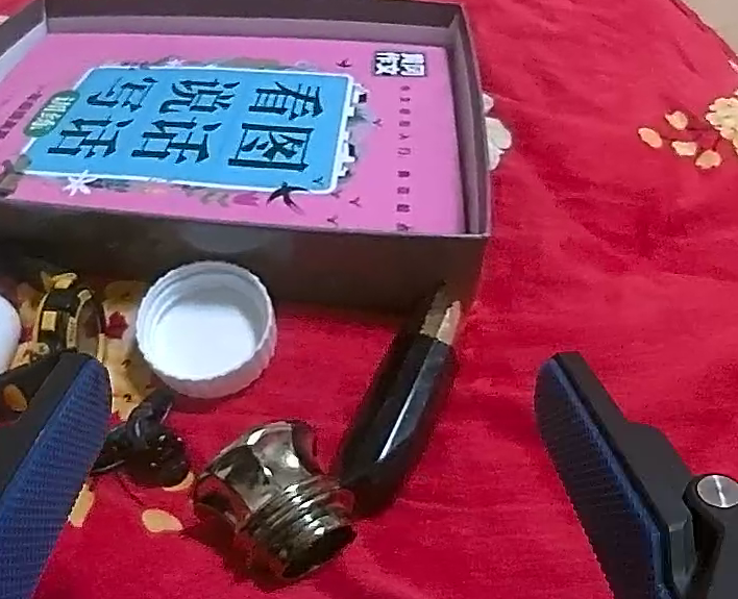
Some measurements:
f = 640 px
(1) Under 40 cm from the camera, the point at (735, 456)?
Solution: yes
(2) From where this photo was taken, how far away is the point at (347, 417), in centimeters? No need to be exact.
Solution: Somewhere near 22 cm.
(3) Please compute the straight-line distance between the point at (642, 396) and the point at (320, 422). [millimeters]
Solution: That's roughly 116 mm.
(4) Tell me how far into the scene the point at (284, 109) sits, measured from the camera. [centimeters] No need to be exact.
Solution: It's 33 cm away.
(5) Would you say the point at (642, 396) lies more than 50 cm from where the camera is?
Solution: no
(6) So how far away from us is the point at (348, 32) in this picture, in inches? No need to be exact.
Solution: Close to 15 in.
